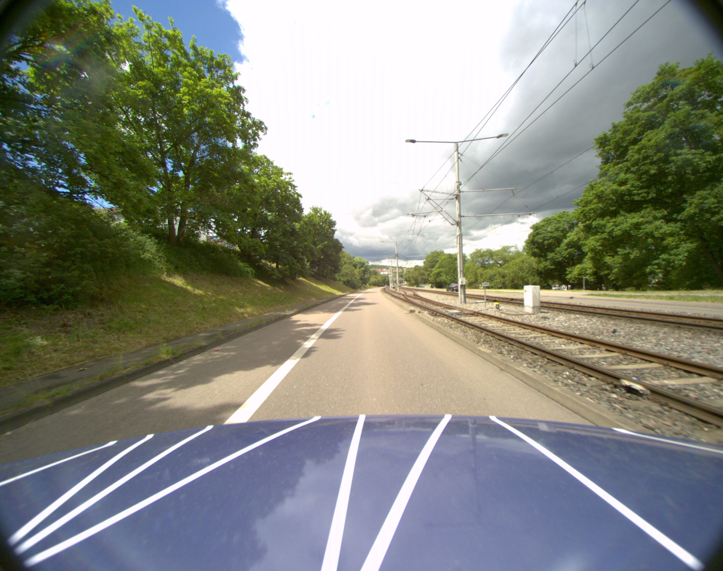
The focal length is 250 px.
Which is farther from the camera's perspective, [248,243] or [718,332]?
[248,243]

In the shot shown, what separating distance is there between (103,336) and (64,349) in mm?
1056

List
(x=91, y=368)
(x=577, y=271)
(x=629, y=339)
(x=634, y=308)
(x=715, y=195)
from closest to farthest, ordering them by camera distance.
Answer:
(x=91, y=368) < (x=629, y=339) < (x=634, y=308) < (x=715, y=195) < (x=577, y=271)

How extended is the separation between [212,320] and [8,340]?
5019mm

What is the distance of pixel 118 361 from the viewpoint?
564 centimetres

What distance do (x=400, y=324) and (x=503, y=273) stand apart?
49489 millimetres

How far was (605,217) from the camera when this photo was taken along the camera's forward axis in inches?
921

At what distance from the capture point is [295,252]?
25966mm

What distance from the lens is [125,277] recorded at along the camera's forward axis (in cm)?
1021

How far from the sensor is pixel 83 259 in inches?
283

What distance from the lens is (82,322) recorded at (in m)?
6.72

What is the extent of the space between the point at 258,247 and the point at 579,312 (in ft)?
63.6

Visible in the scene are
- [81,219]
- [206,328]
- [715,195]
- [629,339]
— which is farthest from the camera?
[715,195]

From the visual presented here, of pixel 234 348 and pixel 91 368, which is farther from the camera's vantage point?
pixel 234 348

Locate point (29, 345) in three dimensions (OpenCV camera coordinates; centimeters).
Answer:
(-687, 118, 523)

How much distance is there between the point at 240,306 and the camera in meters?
13.4

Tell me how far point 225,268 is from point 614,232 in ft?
101

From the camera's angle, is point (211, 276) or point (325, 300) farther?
point (325, 300)

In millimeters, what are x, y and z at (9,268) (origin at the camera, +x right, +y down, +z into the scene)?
(-8190, -448, 5884)

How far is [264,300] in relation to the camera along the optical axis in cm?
1689

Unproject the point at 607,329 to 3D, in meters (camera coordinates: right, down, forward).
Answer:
(7.46, 1.24, 7.74)

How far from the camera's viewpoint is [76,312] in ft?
22.4

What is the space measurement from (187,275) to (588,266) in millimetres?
59266
